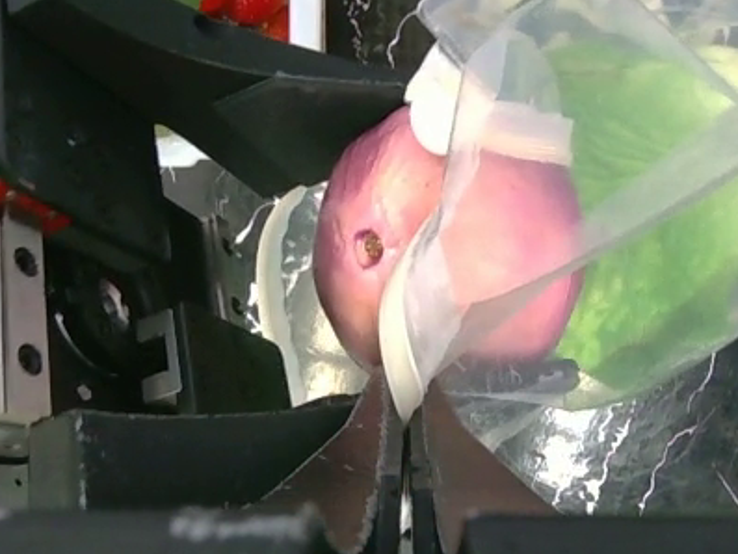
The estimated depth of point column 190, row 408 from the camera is 16.6 centimeters.
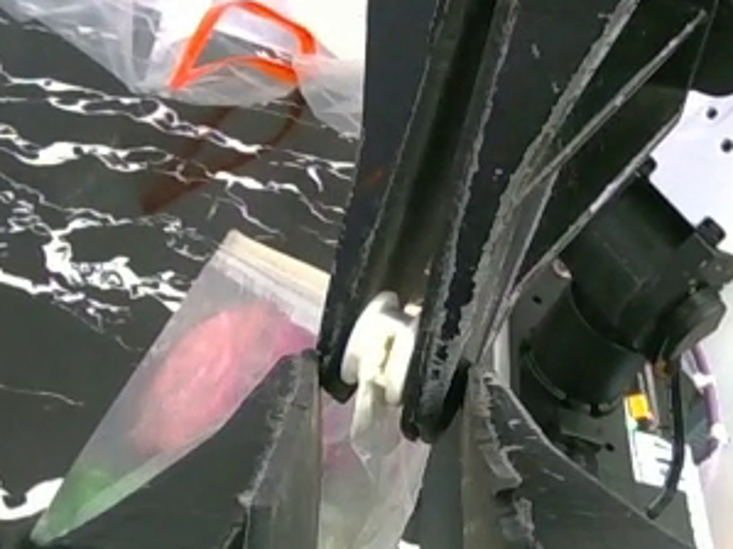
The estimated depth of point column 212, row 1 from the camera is 59.0 centimeters.
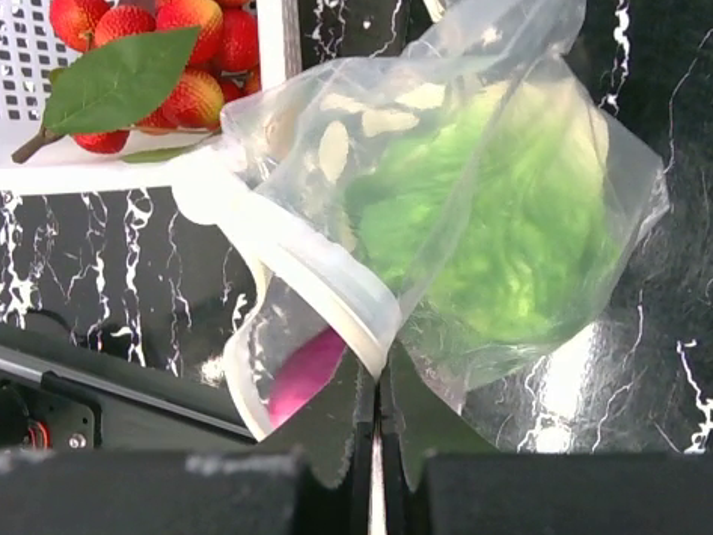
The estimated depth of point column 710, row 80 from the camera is 32.4 centimeters.
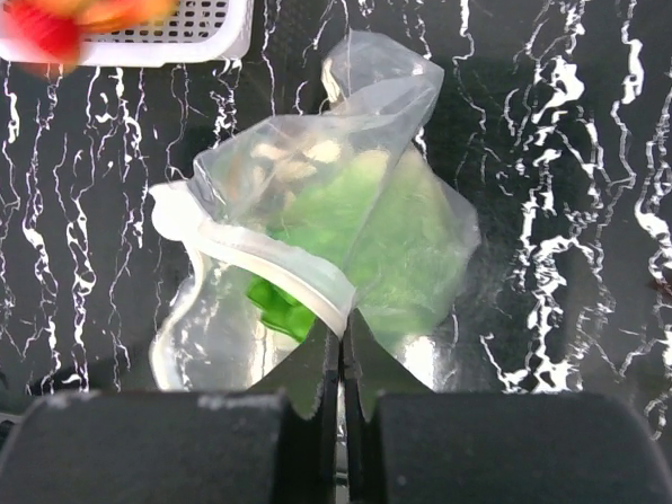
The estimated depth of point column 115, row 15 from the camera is 40.5 centimeters.
